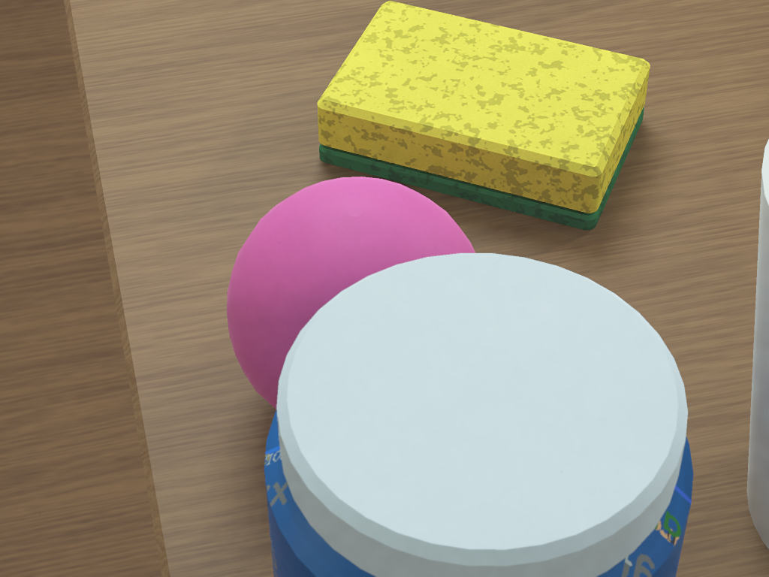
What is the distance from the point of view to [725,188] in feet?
1.657

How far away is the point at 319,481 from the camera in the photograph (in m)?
0.294

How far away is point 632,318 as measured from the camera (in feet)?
1.052

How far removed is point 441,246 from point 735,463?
9.9 cm

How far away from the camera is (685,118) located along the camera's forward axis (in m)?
0.529

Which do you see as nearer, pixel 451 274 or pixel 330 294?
pixel 451 274

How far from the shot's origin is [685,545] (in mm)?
413

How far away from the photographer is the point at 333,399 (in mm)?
307

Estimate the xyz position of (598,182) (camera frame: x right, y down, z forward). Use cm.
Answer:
(6.2, -3.0, 47.8)

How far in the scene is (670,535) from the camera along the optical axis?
12.11 inches

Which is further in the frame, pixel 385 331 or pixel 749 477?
pixel 749 477

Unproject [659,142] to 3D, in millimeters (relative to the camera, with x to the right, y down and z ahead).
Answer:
(86, -46, 520)

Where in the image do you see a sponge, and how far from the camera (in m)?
[484, 113], 0.493 m

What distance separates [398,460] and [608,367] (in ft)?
0.149

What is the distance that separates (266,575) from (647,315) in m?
0.135

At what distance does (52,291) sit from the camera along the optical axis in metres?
1.439

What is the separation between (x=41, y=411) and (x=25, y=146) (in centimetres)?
33.4

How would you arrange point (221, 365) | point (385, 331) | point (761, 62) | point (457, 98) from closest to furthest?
point (385, 331) < point (221, 365) < point (457, 98) < point (761, 62)
